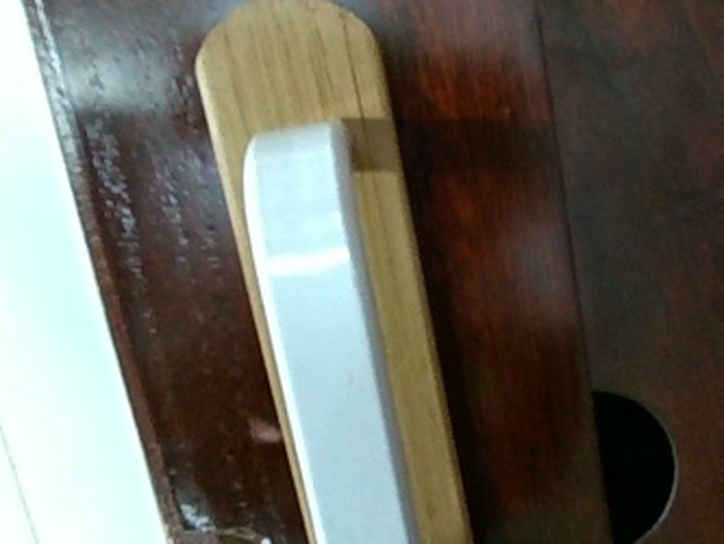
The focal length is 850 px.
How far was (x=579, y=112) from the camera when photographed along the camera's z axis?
0.172 metres

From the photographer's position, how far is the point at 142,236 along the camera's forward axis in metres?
0.179

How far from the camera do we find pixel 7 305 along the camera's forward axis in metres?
0.189

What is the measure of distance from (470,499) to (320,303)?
0.064m

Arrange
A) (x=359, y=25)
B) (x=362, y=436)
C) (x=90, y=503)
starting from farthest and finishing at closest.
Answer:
1. (x=90, y=503)
2. (x=359, y=25)
3. (x=362, y=436)

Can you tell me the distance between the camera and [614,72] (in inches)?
6.67

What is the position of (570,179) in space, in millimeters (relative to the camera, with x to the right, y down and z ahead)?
(44, -19, 174)

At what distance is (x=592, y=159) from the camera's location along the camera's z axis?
17.3cm

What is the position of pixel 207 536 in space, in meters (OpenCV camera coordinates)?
(-0.034, 0.060, 0.194)

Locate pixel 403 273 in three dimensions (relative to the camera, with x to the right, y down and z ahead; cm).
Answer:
(0.8, 0.0, 15.3)

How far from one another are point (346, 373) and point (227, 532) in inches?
3.21

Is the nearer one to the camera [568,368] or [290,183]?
[290,183]

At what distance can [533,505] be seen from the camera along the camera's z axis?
0.165 metres

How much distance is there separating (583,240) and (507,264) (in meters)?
0.027

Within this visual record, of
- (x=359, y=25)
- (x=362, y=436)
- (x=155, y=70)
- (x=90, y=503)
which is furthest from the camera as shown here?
(x=90, y=503)

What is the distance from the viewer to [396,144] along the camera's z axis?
0.501 ft

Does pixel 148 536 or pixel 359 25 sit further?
pixel 148 536

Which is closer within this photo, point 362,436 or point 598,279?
point 362,436

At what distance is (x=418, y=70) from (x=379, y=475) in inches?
2.92

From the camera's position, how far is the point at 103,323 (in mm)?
189

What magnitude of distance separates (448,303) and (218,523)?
7.4 cm

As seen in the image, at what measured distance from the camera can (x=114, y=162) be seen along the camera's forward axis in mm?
178

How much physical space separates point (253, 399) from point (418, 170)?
0.059 meters
